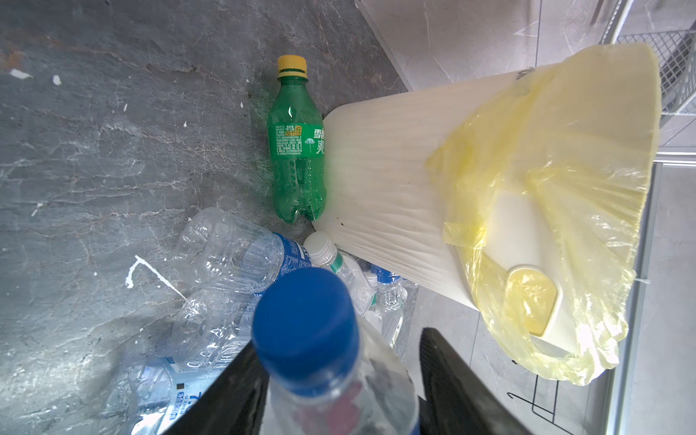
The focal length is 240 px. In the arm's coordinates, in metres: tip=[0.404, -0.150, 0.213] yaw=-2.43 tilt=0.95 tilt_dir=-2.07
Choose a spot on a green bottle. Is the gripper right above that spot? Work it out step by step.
Green bottle: pixel (293, 121)
Going straight down, the gripper lands at: (163, 242)
Gap right in the image ≈ 0.103 m
Gap up in the image ≈ 0.101 m
Image right, in the arm's axes = (cos(yaw), sin(yaw)) = (cos(-2.43), sin(-2.43)) = (-0.757, -0.653)
Image up, in the arm's axes = (-sin(yaw), cos(yaw)) = (0.653, -0.757)
Move = gap right * image right + gap up * image up = 0.103 * (-0.757, -0.653) + 0.101 * (0.653, -0.757) = (-0.012, -0.144) m
Target = tip + move = (0.404, -0.150) + (-0.012, -0.144) = (0.392, -0.294) m
Distance to move = sqrt((-0.012)^2 + (-0.144)^2) = 0.144 m
Lined up (within 0.02 m)? 0.144 >= 0.02, so no
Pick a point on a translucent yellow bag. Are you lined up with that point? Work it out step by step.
Translucent yellow bag: pixel (545, 162)
Going straight down, the gripper lands at: (163, 242)
Gap right in the image ≈ 0.143 m
Gap up in the image ≈ 0.064 m
Image right, in the arm's axes = (cos(yaw), sin(yaw)) = (cos(-2.43), sin(-2.43)) = (-0.757, -0.653)
Image up, in the arm's axes = (-sin(yaw), cos(yaw)) = (0.653, -0.757)
Move = gap right * image right + gap up * image up = 0.143 * (-0.757, -0.653) + 0.064 * (0.653, -0.757) = (-0.066, -0.142) m
Target = tip + move = (0.404, -0.150) + (-0.066, -0.142) = (0.338, -0.292) m
Distance to move = sqrt((-0.066)^2 + (-0.142)^2) = 0.157 m
Lined up (within 0.02 m)? 0.157 >= 0.02, so no
